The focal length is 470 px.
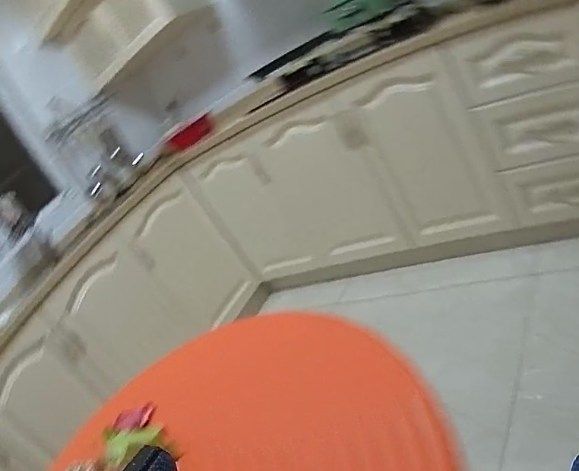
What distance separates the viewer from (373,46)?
1.43 meters

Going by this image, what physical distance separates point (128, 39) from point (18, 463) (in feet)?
6.07

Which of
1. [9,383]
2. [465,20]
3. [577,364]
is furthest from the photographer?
[9,383]

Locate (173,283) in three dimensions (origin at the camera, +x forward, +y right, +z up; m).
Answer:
(1.878, -0.477, -0.182)

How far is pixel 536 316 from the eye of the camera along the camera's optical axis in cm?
119.9

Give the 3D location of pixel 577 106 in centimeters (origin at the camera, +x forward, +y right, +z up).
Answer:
(110.7, 77.7, 40.1)

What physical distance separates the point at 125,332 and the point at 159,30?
1.31m

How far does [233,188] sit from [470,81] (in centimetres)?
104.4

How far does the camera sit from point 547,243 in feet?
4.66

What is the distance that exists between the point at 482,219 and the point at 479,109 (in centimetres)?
40.1

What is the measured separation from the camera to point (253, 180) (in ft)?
6.09

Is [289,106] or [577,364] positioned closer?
[577,364]

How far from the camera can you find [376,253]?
179.9 cm

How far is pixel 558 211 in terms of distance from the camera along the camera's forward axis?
1326 millimetres

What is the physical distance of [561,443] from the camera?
837 mm

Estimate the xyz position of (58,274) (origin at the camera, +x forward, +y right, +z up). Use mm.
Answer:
(1541, -834, -104)

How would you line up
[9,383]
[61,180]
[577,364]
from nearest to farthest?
1. [577,364]
2. [9,383]
3. [61,180]

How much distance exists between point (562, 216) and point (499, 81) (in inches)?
19.46

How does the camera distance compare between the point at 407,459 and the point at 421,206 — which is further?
the point at 421,206

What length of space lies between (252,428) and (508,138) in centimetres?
123.1

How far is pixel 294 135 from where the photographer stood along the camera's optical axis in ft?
5.42

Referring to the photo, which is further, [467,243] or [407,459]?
[467,243]

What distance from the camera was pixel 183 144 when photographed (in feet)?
7.05
